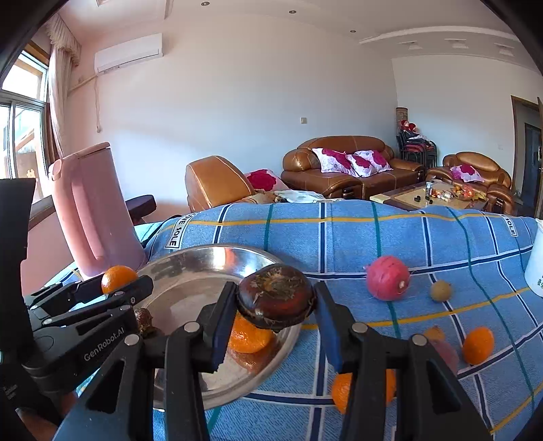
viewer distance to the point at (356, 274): 0.249 meters
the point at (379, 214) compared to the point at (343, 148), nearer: The point at (379, 214)
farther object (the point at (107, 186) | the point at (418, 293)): The point at (107, 186)
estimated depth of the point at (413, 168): 2.562 meters
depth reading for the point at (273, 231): 0.292 meters
